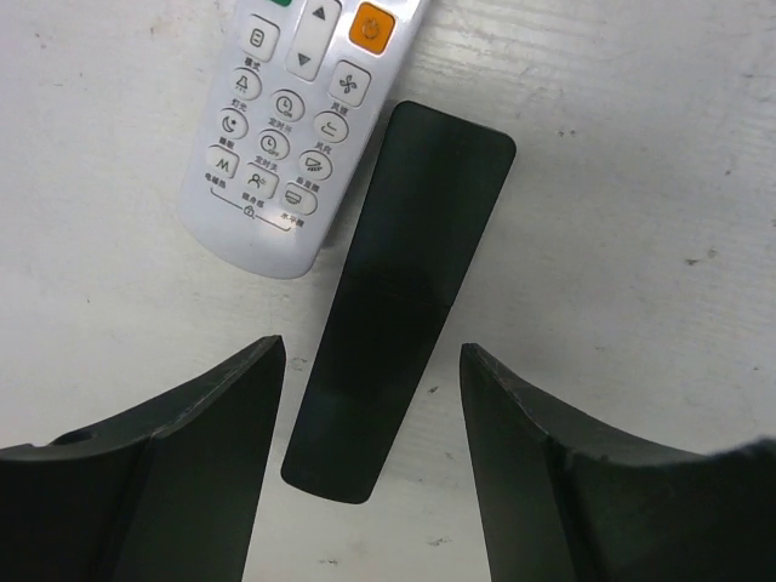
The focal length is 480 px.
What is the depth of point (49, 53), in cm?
15.2
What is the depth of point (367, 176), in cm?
15.3
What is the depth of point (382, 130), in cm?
14.8
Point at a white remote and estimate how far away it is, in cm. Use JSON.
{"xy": [308, 69], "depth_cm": 12.3}
